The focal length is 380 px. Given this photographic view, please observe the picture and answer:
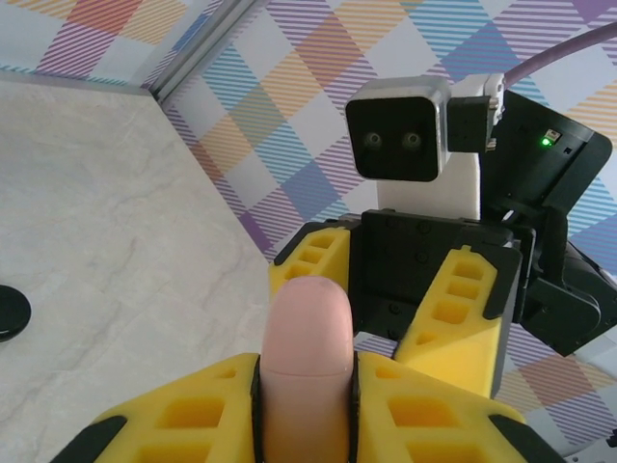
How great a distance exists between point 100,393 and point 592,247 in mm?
709

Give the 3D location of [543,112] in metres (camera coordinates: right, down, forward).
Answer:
(0.132, -0.066, 0.206)

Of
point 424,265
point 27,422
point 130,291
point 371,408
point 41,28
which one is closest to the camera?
point 371,408

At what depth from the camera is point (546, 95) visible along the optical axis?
1.807ft

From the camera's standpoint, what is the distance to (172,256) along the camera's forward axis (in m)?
0.521

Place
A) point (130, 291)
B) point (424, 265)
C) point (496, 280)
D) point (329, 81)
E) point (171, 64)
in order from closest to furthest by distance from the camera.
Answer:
point (496, 280), point (424, 265), point (130, 291), point (329, 81), point (171, 64)

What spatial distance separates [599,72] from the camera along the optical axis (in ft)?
1.720

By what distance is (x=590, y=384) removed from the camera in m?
0.650

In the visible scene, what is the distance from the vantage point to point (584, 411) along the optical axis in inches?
26.18

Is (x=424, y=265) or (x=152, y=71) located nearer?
(x=424, y=265)

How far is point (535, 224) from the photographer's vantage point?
0.235 metres

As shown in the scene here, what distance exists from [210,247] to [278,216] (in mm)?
198

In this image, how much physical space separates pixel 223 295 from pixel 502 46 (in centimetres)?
56.5

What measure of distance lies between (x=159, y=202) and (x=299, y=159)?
0.906 feet

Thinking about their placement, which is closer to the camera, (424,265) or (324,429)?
(324,429)

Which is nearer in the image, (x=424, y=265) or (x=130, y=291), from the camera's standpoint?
(x=424, y=265)

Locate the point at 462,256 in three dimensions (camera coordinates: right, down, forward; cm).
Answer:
(6.3, 0.9, 15.0)

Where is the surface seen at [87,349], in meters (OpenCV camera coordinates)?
(-0.209, 0.113, 0.363)

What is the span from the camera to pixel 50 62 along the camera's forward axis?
20.70 inches

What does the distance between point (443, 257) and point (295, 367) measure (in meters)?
0.127

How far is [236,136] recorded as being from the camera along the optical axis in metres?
0.749

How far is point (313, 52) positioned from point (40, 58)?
41.5 cm

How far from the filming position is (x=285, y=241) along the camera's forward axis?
0.768 meters
